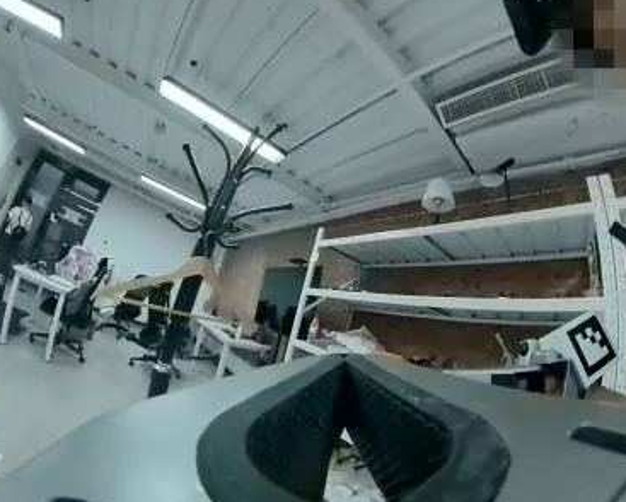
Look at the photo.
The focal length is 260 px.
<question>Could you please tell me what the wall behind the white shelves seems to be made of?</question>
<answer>It looks like brick.</answer>
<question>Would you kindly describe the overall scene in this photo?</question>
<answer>This is a tilted, wide-angle view of an indoor workspace with a light ceiling and long bright lights. A dark stand with curved hooks rises near the middle, with desks and office chairs to the left and white shelving to the right. Part of a dark gripper fills the bottom of the view.</answer>
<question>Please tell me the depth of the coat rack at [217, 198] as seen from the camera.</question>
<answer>72cm.</answer>
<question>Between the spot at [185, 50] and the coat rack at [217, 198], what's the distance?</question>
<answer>196cm.</answer>
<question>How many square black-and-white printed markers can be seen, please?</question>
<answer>Just one.</answer>
